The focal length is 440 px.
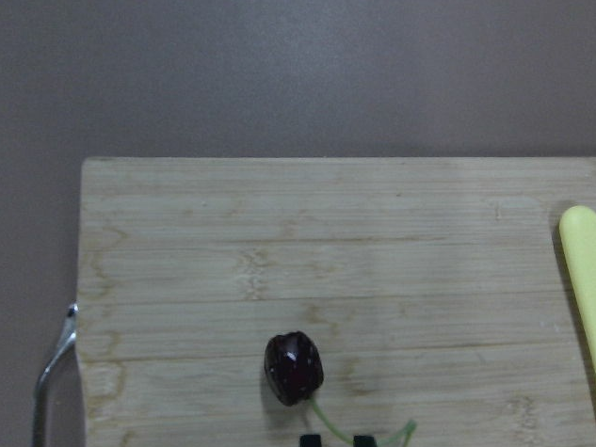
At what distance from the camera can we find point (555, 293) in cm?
19.7

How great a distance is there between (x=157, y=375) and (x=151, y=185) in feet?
0.259

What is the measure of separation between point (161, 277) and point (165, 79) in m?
0.099

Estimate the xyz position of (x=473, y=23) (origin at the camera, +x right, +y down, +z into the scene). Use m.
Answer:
(0.096, -0.109, 0.237)

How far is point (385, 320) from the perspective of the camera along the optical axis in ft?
0.618

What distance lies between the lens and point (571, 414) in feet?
0.620

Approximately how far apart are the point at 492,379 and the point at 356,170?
109 mm

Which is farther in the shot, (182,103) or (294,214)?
(182,103)

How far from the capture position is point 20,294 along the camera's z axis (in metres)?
0.192

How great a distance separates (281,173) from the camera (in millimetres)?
195

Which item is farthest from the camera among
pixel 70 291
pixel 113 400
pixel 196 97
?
pixel 196 97

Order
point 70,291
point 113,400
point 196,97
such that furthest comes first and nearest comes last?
point 196,97
point 70,291
point 113,400

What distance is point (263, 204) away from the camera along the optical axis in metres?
0.192

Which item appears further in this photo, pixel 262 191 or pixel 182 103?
pixel 182 103

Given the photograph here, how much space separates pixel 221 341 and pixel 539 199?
0.159 m

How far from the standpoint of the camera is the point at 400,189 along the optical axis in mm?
199

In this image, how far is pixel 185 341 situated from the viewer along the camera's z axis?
0.179 m

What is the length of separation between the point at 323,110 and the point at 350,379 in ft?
0.422

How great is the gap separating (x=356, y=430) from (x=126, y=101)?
183mm

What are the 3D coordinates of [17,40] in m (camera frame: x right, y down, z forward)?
(-0.137, -0.089, 0.211)

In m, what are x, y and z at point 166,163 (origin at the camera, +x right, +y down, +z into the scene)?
(-0.058, -0.026, 0.191)

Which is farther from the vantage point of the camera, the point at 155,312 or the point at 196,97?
the point at 196,97

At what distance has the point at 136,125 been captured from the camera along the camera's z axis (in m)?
0.209
